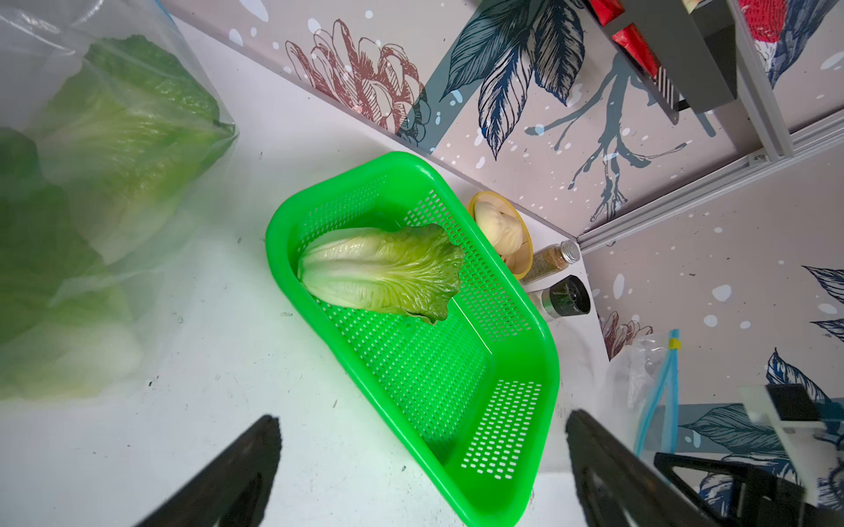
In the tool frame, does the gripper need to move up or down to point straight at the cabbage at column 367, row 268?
down
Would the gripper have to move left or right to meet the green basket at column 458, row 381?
right
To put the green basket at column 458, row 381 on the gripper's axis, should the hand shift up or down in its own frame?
down
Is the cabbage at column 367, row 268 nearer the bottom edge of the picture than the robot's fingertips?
no
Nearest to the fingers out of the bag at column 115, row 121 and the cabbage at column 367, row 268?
cabbage
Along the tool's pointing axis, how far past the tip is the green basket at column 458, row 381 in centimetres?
24.7
